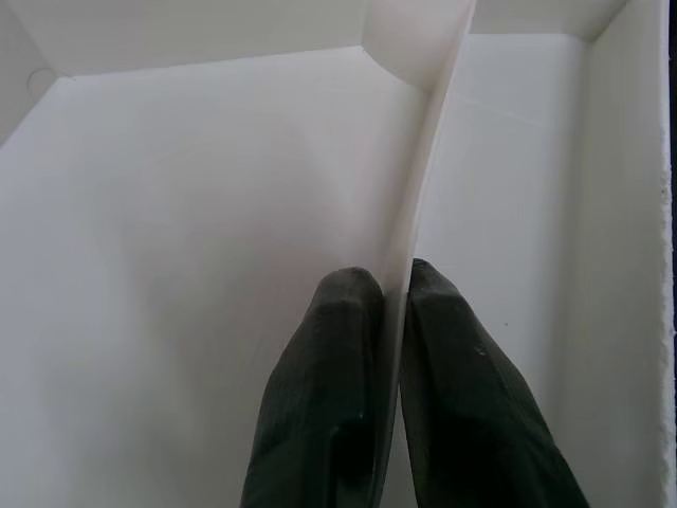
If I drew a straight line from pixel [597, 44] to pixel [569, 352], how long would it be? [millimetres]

103 millimetres.

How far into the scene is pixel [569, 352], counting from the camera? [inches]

3.9 inches.

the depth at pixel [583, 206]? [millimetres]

113 millimetres.

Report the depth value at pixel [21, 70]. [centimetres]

19.1 centimetres.

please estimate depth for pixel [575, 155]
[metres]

0.126 metres.

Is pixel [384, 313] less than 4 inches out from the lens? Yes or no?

Yes.

